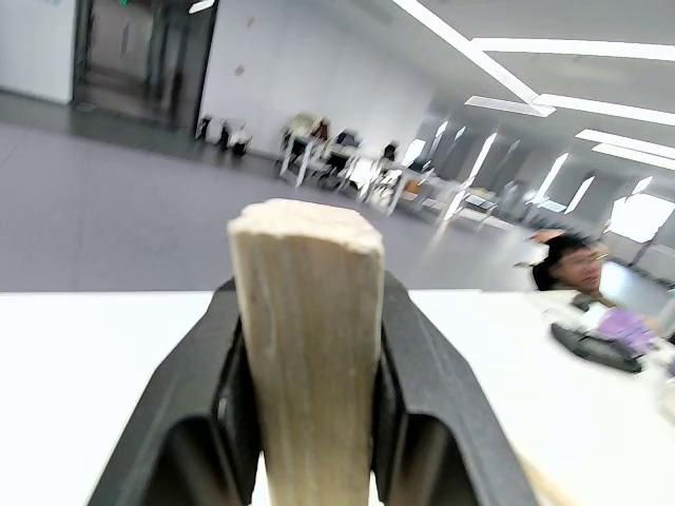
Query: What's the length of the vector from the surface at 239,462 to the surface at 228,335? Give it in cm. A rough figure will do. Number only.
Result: 2
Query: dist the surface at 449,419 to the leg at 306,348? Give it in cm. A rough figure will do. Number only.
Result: 3
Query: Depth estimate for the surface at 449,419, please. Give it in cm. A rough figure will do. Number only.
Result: 5
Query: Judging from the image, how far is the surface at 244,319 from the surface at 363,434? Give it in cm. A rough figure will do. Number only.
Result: 3
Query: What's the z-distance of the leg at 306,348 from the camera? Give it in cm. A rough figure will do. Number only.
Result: 6
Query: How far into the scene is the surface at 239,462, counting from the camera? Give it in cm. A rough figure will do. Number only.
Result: 6
